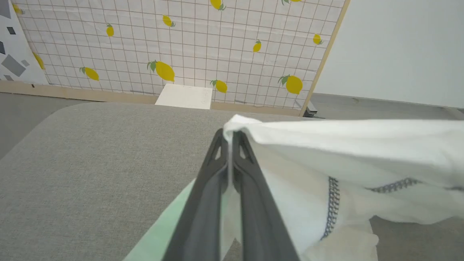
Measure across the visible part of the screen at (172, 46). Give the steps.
Actual size ≈ 125.7 cm
Endpoints: (31, 46), (327, 46)
Apparent size = 327 - 31 = 296 px
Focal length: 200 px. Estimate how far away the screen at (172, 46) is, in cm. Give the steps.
Depth = focal length × actual size / apparent size = 200 × 125.7 / 296 = 84.9 cm
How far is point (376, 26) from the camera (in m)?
0.907
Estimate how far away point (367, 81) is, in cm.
109.0
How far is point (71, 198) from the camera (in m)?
0.247
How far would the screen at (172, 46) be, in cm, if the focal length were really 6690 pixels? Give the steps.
Depth = focal length × actual size / apparent size = 6690 × 125.7 / 296 = 2841.0 cm
